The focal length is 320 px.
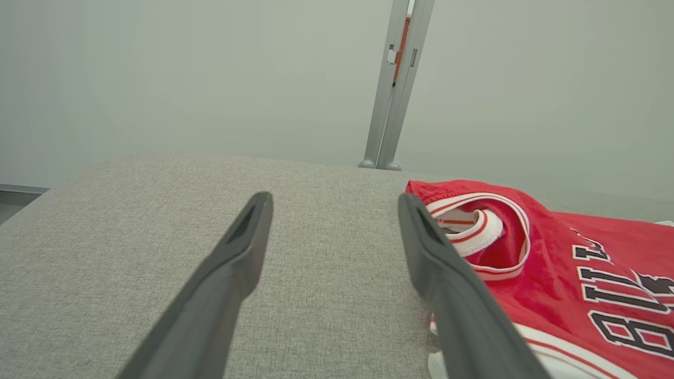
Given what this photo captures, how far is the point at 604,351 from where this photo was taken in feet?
0.71

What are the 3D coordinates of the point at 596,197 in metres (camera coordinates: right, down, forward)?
(0.392, 0.013, 0.476)

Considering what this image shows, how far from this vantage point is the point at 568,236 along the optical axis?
0.28 metres

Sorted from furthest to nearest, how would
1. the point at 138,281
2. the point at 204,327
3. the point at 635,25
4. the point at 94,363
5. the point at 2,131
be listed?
the point at 2,131 → the point at 635,25 → the point at 138,281 → the point at 94,363 → the point at 204,327

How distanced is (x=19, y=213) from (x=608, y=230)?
0.63 meters

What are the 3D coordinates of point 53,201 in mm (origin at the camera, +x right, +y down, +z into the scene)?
(-301, 13, 314)

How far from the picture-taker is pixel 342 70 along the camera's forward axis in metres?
0.67

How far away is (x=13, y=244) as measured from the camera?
0.836ft

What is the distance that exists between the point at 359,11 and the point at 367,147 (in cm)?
29.0

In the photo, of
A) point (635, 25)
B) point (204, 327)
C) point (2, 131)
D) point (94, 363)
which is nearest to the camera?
point (204, 327)

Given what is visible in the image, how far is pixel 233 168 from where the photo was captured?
40.0 cm

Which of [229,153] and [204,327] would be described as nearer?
[204,327]

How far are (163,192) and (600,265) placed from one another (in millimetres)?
418

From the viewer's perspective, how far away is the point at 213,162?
16.13 inches

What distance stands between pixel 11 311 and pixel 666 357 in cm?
46.9

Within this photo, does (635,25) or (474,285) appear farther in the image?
(635,25)

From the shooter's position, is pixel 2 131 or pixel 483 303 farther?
pixel 2 131

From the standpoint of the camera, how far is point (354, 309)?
9.20 inches

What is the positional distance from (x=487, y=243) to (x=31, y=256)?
1.219ft

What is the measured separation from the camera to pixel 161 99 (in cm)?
67.5

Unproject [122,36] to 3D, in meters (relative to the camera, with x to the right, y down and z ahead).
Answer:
(-0.437, -0.312, 0.606)

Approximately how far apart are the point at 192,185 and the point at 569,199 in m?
0.51

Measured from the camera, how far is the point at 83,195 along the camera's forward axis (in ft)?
1.06
